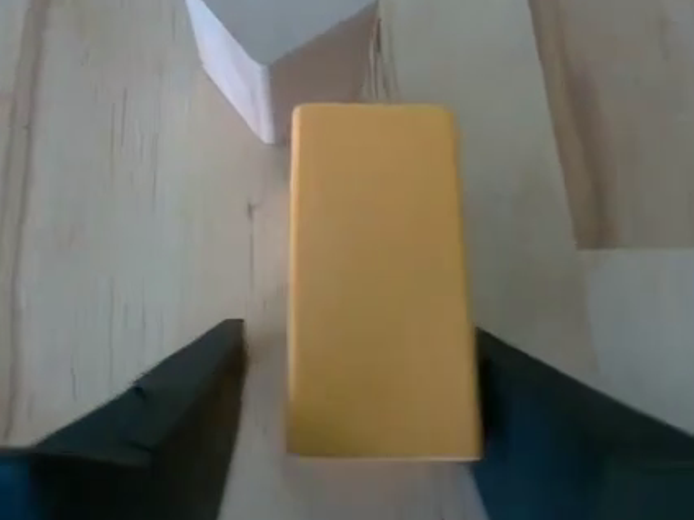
In this picture, how far from the camera is the pale wood cube at (274, 30)? Write numbers in words.
ten centimetres
In this picture, how far from the camera is the orange brick at (382, 275)? Write numbers in words.
eight centimetres
In this picture, how far from the camera is the spot at pixel (657, 267)? Write numbers in words.
twelve centimetres
In this picture, how far from the camera is the spot at pixel (501, 22)? Write numbers in words.
fourteen centimetres
In this picture, how far from the camera is the spot at pixel (38, 301)? Write numbers in words.
eleven centimetres
